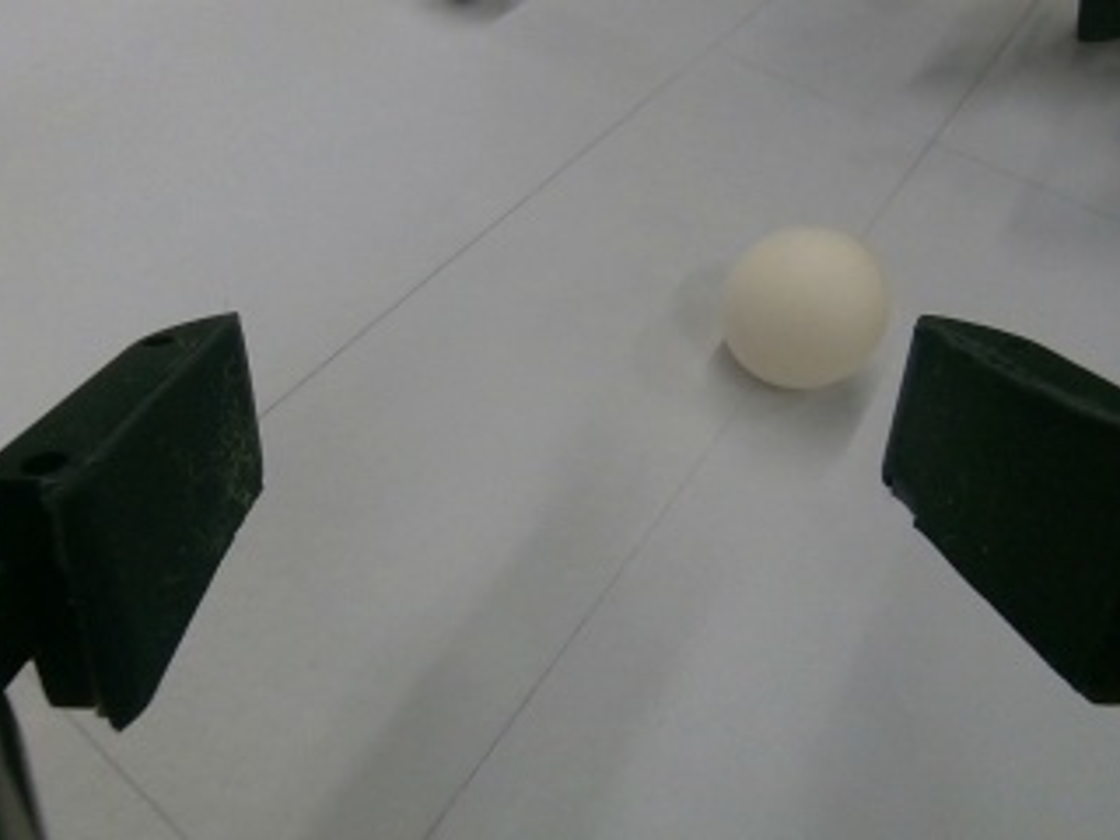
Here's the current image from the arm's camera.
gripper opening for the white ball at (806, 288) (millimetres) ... 37
